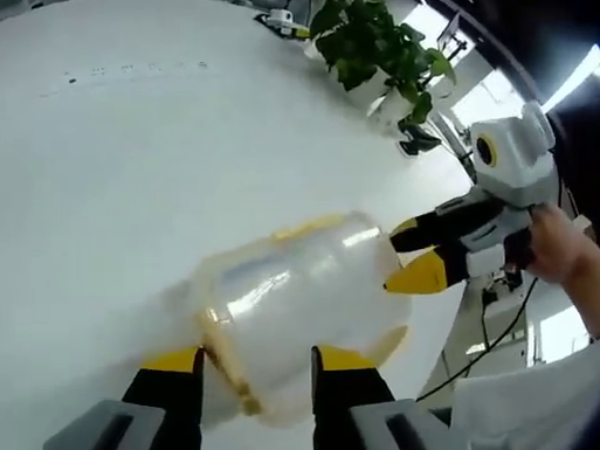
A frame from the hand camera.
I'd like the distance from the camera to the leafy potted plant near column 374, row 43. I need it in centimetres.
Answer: 40.4 cm
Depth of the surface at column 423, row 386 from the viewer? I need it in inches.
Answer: 10.2 in
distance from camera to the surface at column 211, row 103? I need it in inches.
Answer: 10.8 in
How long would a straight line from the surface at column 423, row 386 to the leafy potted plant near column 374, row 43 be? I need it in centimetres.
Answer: 61.7 cm
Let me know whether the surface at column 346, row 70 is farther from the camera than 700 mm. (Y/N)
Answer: N
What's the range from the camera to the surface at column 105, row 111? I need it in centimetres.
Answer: 18.6 cm
